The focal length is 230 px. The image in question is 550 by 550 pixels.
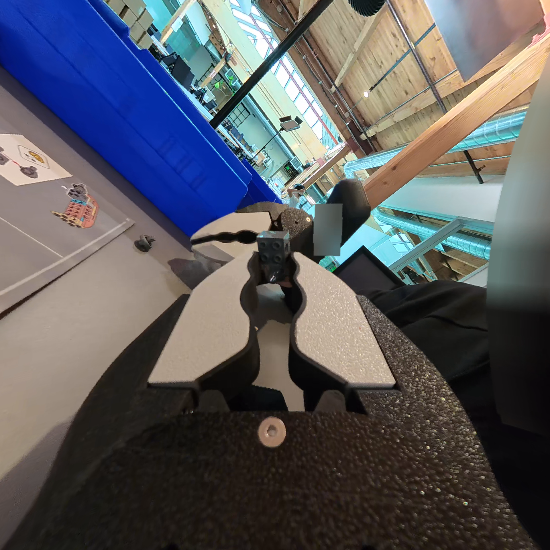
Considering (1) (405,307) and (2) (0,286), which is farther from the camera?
(1) (405,307)

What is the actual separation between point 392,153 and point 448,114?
8.339 ft

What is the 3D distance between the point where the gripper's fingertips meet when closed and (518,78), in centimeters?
228.1

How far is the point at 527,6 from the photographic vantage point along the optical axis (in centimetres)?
145.2

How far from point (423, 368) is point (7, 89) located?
1.198ft

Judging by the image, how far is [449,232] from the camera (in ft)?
9.511

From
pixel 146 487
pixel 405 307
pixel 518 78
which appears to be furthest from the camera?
pixel 518 78

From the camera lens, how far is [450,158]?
149.32 inches

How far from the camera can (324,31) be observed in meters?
4.400

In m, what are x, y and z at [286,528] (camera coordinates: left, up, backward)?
(-0.002, -0.041, -0.038)

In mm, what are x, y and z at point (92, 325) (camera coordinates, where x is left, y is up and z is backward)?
(106, -29, -134)

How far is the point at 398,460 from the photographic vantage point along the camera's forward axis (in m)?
0.045

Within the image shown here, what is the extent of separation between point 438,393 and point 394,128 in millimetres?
5723

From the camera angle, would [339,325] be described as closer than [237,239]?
Yes

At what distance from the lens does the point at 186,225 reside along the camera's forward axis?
0.962 ft

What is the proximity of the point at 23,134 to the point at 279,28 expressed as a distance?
22.495 ft

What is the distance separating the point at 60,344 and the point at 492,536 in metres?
0.163

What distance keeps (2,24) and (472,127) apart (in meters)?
2.145

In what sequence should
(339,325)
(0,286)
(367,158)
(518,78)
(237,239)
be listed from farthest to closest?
(367,158)
(518,78)
(237,239)
(0,286)
(339,325)

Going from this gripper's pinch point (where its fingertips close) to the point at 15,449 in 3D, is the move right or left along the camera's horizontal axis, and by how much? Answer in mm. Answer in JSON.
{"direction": "left", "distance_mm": 94}

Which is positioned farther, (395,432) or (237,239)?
(237,239)

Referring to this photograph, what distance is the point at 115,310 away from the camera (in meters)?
0.152

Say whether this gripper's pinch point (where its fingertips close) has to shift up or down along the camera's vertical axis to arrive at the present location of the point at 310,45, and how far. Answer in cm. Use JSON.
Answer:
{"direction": "up", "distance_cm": 477.2}

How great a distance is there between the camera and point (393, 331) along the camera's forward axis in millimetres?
78

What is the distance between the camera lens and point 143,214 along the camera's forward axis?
25.1cm

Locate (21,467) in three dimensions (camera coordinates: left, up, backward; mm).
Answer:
(91, -69, -83)

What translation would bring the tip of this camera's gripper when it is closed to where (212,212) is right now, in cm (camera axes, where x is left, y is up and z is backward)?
(7.5, 6.5, -14.1)
